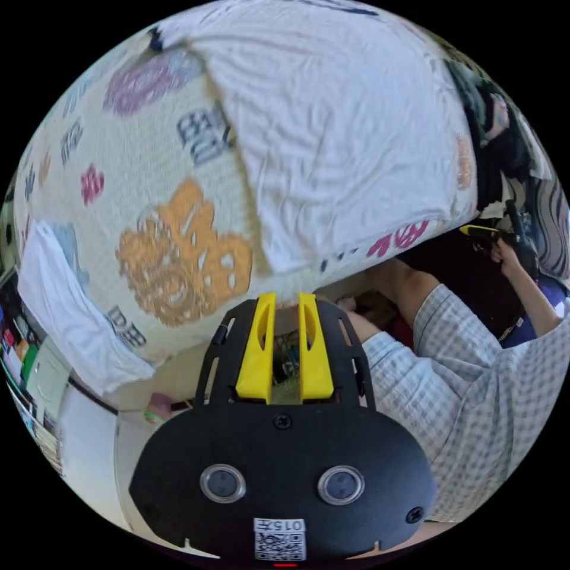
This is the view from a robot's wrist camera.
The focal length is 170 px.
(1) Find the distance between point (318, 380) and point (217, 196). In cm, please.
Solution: 17.7 centimeters.
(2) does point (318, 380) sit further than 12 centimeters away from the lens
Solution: Nope.
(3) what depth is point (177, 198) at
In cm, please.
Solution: 13.2 centimeters.
